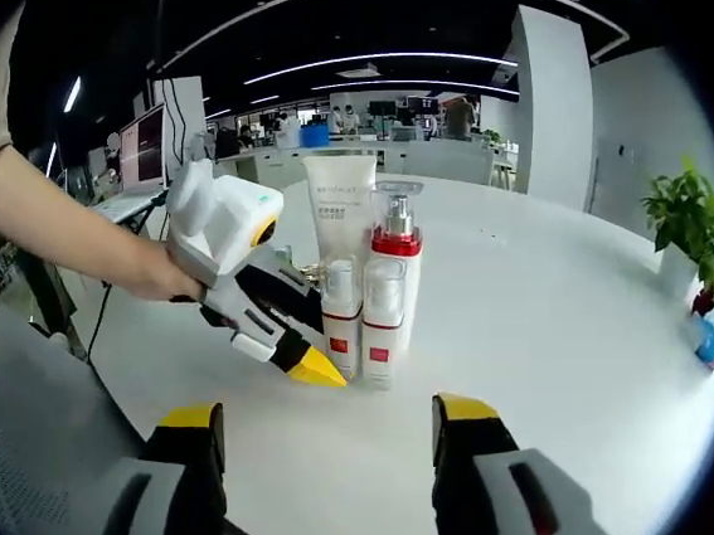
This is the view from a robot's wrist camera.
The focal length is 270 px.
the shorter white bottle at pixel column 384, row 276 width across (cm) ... 2.7
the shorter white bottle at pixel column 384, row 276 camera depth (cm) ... 16.8
